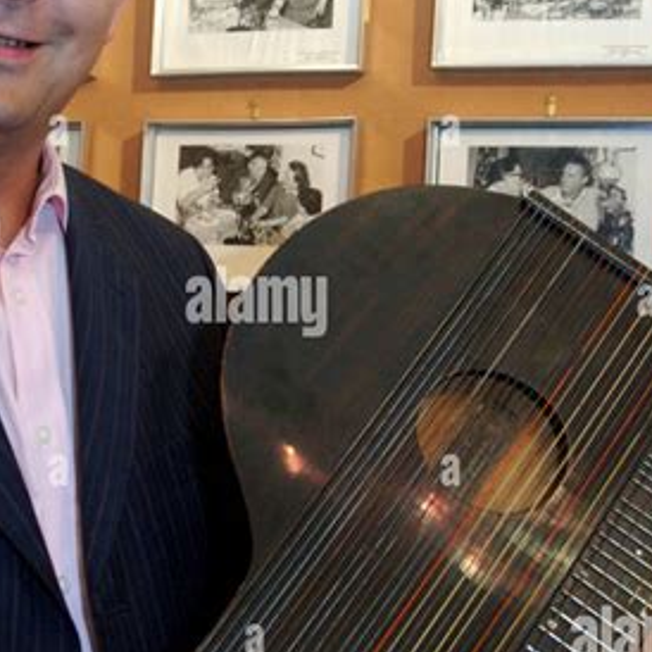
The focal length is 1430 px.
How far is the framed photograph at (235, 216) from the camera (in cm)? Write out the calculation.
Edge pixels: (140, 194), (352, 194)
True span: about 34.0 cm
Apparent span = 352 - 140 = 212 px
Distance from the camera = focal length * true span / apparent span = 1430 * 34.0 / 212 = 229.3 cm
